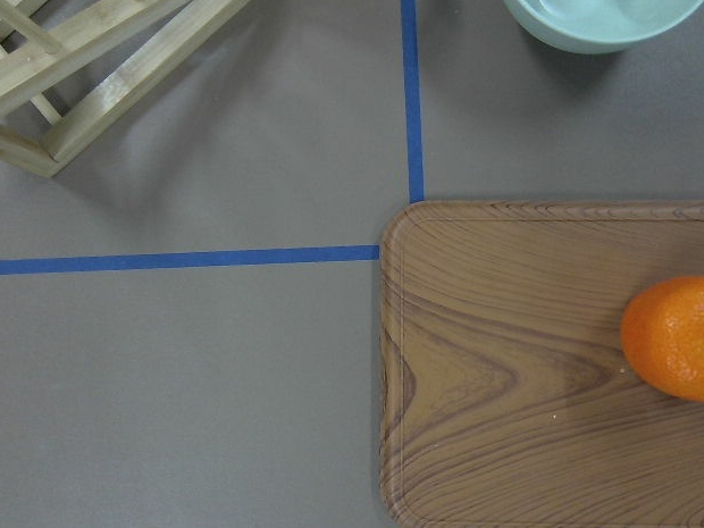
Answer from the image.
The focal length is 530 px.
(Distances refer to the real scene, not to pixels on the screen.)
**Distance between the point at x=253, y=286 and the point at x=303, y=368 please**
about 6.4 cm

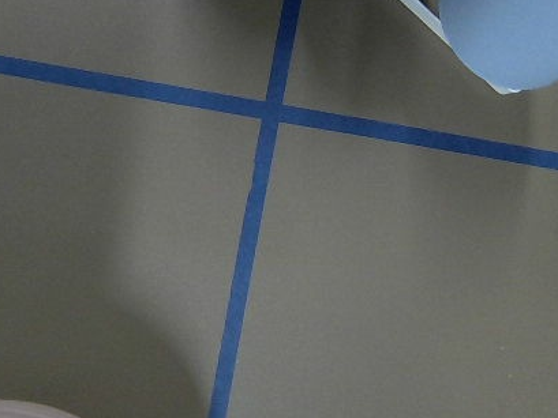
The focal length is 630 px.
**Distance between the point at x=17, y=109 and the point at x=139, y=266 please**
about 11.1 cm

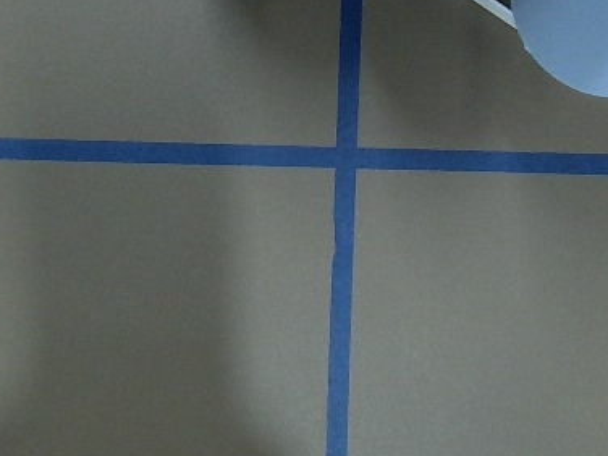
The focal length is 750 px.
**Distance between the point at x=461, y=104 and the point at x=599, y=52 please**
about 10.1 cm

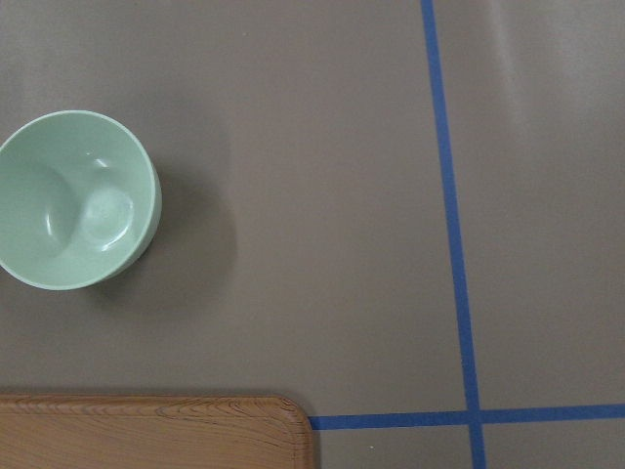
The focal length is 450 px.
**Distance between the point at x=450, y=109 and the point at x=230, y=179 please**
about 19.2 cm

